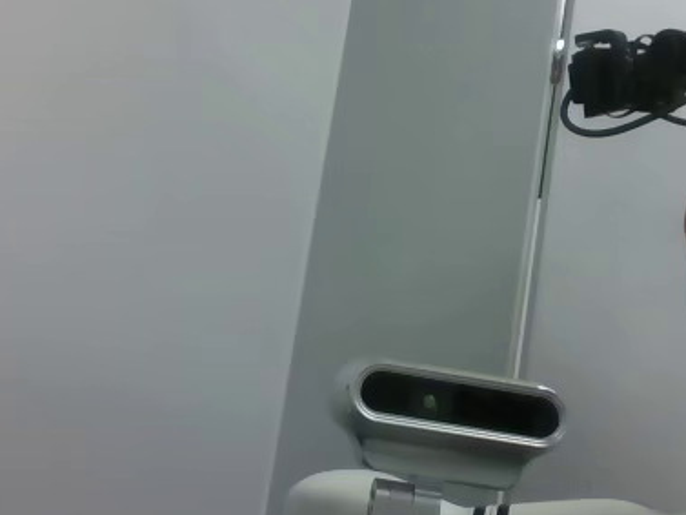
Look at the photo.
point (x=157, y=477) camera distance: 81 centimeters.
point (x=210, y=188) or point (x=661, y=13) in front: Point (x=210, y=188).
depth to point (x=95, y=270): 84 centimeters.
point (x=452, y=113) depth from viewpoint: 143 centimeters.
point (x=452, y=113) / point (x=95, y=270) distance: 70 centimeters.
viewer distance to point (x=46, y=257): 83 centimeters.
